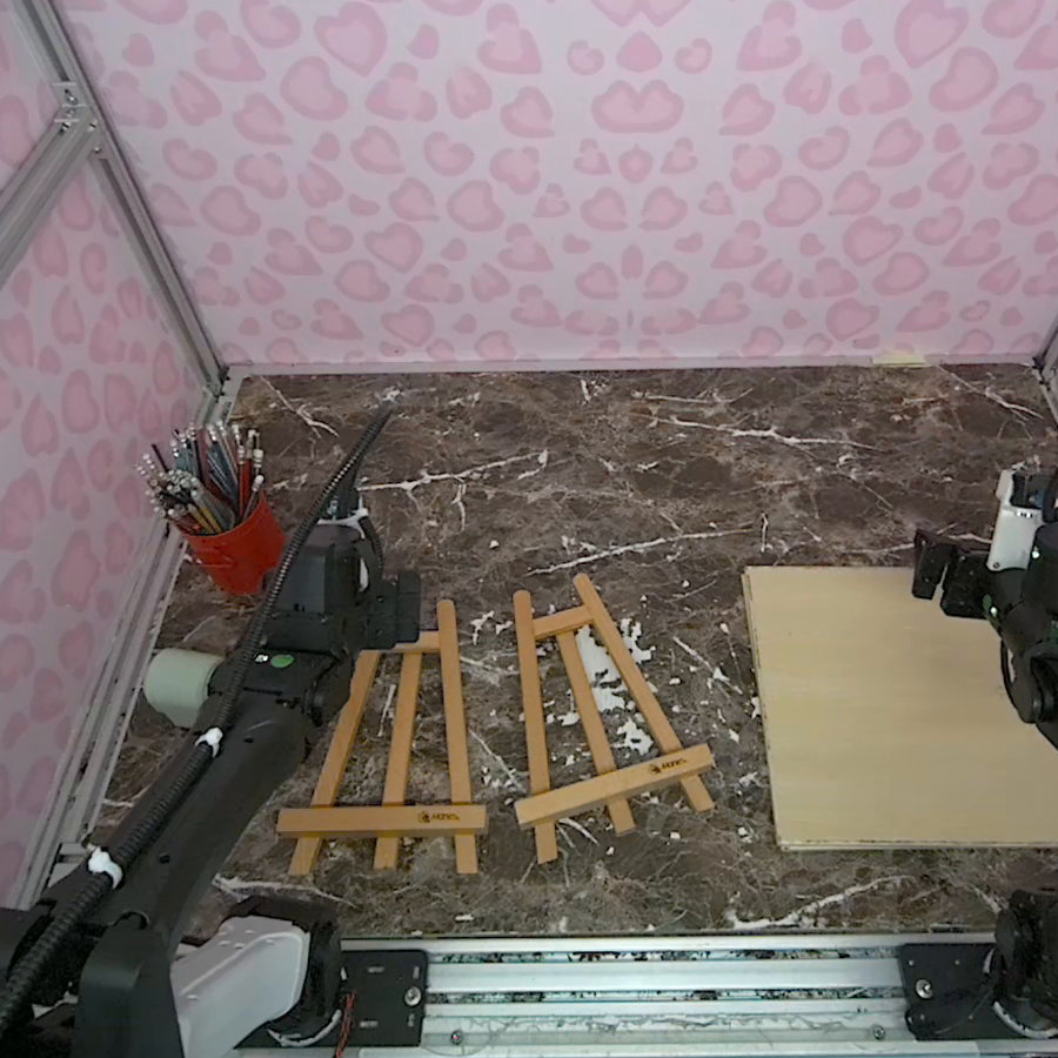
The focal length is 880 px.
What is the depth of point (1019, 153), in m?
1.033
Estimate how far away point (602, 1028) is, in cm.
73.6
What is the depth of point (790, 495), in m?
1.095
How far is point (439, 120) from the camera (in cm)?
99.6
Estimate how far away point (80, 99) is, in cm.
93.0
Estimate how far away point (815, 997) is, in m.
0.762
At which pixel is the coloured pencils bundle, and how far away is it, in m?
(208, 477), 0.971 m
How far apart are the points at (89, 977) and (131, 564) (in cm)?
77.2
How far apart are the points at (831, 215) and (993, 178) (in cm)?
19.1
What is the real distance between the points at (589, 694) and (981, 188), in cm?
75.8
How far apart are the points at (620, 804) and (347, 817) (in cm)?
27.0
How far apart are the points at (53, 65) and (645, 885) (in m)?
0.999
